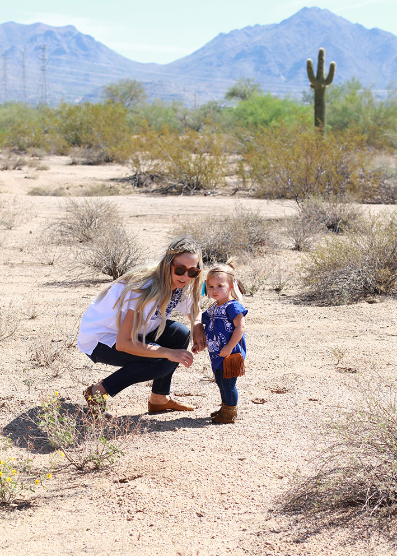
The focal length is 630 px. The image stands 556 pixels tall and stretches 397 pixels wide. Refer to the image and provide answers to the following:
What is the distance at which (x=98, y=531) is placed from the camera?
2.88m

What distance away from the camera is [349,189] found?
14783 millimetres

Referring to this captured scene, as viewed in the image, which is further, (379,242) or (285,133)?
(285,133)

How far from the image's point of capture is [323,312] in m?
6.67

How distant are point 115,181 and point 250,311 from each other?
49.0 ft

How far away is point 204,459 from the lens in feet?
11.5

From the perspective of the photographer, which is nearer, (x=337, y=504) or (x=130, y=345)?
(x=337, y=504)

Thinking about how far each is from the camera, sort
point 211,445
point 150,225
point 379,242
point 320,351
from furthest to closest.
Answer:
point 150,225 → point 379,242 → point 320,351 → point 211,445

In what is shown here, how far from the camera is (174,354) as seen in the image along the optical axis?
3.88 metres

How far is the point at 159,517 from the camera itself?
2973 millimetres

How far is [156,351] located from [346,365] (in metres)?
1.87

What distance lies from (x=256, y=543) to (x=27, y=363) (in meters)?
2.91

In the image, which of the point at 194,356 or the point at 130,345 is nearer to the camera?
the point at 130,345

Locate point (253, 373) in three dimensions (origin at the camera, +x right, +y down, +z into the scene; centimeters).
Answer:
(43, 75, 498)

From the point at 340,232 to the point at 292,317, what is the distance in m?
4.93

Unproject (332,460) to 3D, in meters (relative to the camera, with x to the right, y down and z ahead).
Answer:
(0.66, 0.90, 3.11)

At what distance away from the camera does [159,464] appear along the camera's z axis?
347cm

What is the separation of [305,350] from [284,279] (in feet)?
8.51

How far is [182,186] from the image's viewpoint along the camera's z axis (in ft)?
61.4

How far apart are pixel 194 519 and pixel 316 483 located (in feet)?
1.95

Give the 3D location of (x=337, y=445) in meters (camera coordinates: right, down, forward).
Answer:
(0.69, 0.83, 3.14)

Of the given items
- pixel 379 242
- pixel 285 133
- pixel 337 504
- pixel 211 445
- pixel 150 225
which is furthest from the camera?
pixel 285 133

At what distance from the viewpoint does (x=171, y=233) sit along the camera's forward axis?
1035cm
